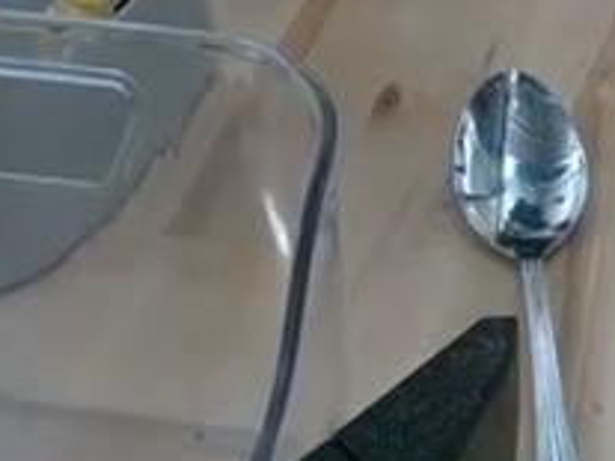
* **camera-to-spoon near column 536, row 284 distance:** 25.1 cm
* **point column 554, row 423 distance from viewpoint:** 22.2 cm
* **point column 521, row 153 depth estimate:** 26.5 cm
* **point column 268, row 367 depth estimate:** 25.4 cm
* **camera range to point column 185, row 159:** 31.6 cm
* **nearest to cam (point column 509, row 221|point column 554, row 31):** point column 509, row 221
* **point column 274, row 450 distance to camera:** 22.9 cm
